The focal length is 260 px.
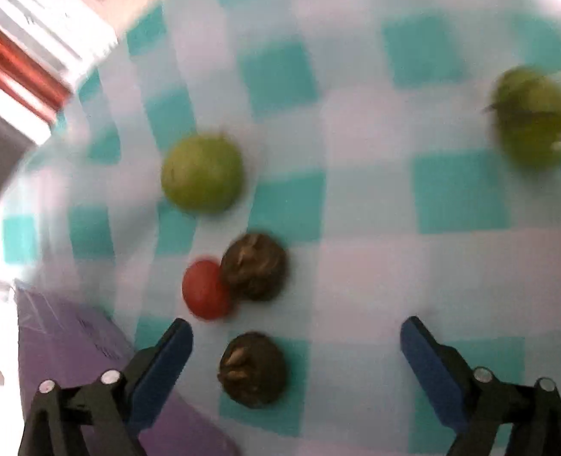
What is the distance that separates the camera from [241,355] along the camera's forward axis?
114 millimetres

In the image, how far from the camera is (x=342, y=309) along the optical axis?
126 mm

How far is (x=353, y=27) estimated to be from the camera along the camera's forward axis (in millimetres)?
145

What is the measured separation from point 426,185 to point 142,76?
0.855ft

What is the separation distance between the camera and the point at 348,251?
13.9cm

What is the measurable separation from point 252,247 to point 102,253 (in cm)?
19.7

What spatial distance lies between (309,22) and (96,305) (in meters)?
0.344

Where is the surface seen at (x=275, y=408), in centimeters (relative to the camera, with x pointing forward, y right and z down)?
(11.8, -0.4, 9.6)

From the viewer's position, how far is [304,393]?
115 mm

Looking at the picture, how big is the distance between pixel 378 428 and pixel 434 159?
149 millimetres

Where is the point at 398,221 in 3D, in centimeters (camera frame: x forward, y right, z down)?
(13.2, 6.3, -0.4)

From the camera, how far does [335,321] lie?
0.125 metres

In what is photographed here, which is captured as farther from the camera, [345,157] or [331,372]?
[345,157]

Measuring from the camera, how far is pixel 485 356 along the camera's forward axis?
0.267 feet

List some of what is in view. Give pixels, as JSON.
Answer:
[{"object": "purple sheet", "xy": [97, 352]}]

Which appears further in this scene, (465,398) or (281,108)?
(281,108)

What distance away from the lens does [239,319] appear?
152mm

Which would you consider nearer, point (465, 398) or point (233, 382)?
point (465, 398)
